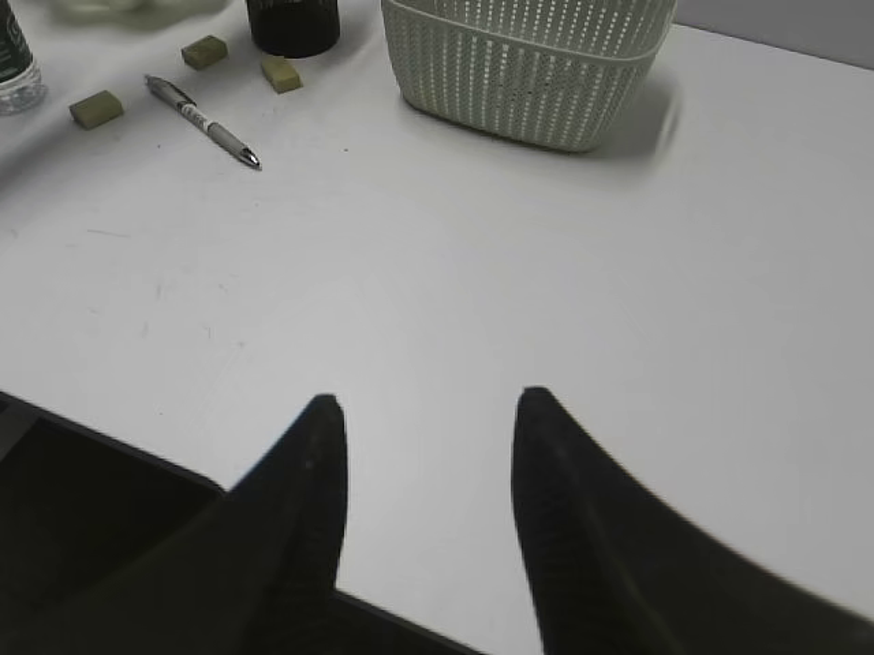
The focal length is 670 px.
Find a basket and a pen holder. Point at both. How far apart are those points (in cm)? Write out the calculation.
Basket: at (526, 70), depth ≈ 46.1 cm
Pen holder: at (294, 21), depth ≈ 56.2 cm
Gap across the image ≈ 19.6 cm
Depth gap = 56.2 − 46.1 = 10.1 cm
Distance = √(gap across the image² + depth gap²) = √(19.6² + 10.1²) = 22.0 cm
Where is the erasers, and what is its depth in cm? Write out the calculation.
Position in the image: (96, 111)
Edges: (74, 121), (118, 99)
Apparent size = √((118 − 74)² + (121 − 99)²) = 49 px
Physical size ≈ 3.6 cm
Depth = focal length × physical size / apparent size = 670 × 3.6 / 49 = 49.2 cm
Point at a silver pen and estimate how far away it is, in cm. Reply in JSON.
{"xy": [202, 122], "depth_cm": 52.0}
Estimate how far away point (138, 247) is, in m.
0.444
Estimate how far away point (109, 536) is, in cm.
99.2
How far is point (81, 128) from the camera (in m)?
0.513
